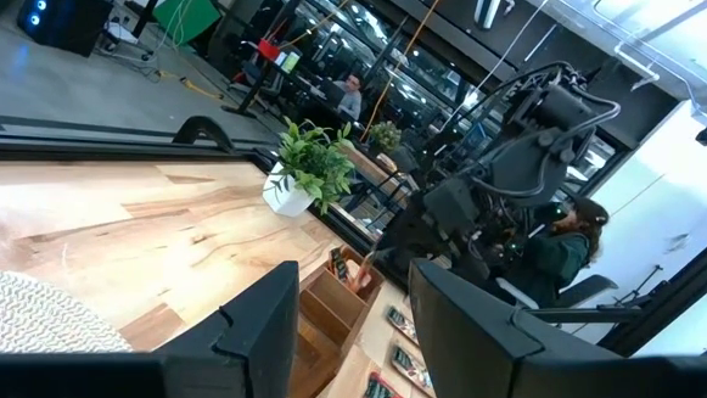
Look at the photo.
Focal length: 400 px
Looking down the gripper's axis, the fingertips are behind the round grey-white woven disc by 4.0 inches.
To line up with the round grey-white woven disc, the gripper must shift left.
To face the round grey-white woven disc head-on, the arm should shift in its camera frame down.
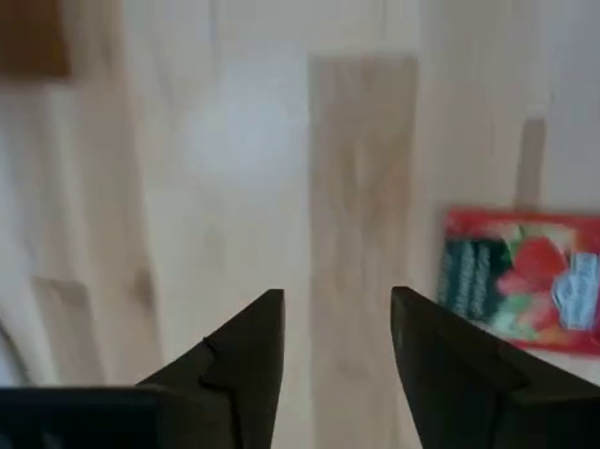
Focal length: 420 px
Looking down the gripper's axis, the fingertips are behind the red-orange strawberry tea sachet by 2.8 inches.
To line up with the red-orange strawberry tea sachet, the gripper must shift right.
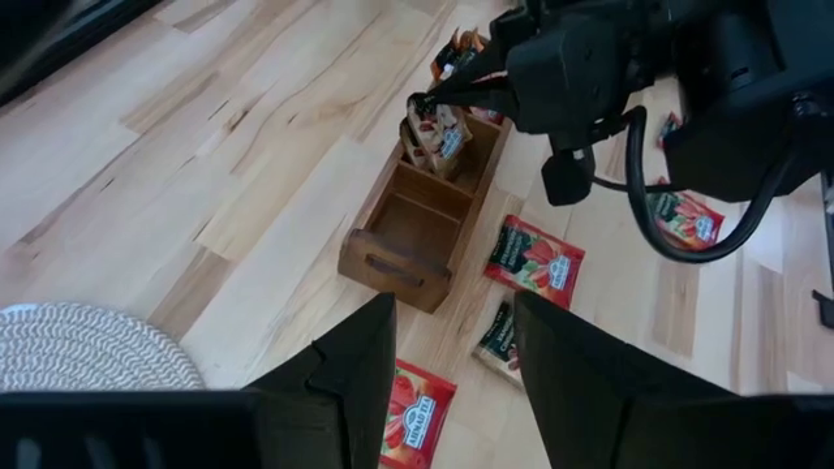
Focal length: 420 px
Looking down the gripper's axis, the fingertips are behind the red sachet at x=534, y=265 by 9.0 inches.
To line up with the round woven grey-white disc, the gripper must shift left.
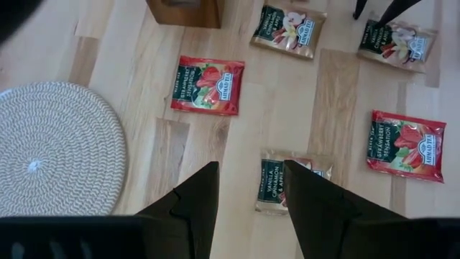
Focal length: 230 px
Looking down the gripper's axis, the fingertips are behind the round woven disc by 5.3 inches.
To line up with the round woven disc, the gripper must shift left.
